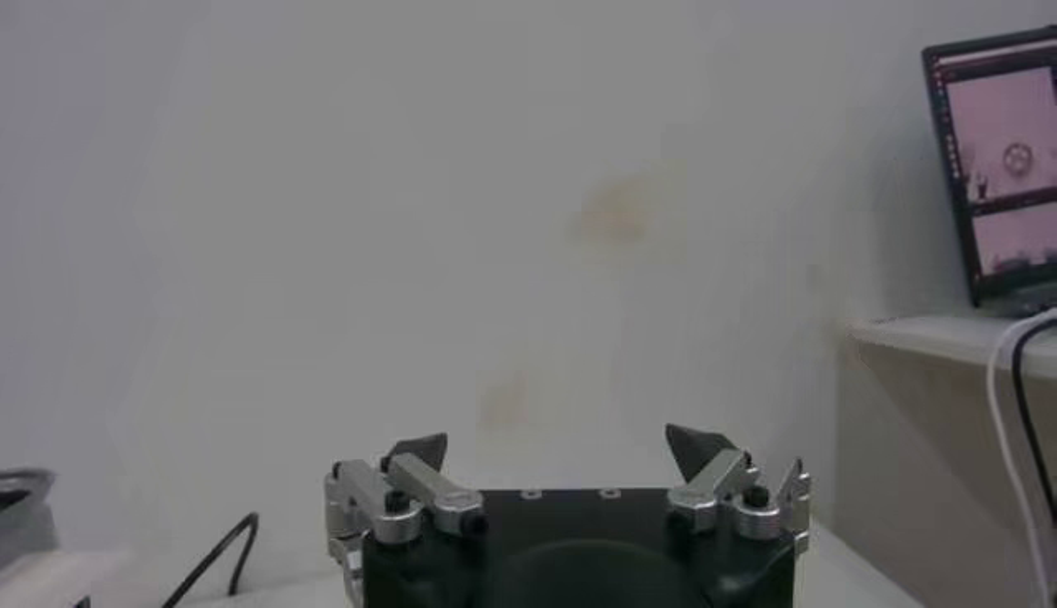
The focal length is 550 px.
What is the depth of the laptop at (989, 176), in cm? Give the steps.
Physical span ≈ 26.1 cm
Edge pixels: (989, 37), (989, 298)
Span in pixels = 298 - 37 = 261 px
Depth = focal length · physical span / span in pixels = 550 · 26.1 / 261 = 55.0 cm
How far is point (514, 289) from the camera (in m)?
0.587
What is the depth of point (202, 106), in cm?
54.2
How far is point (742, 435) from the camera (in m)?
0.626
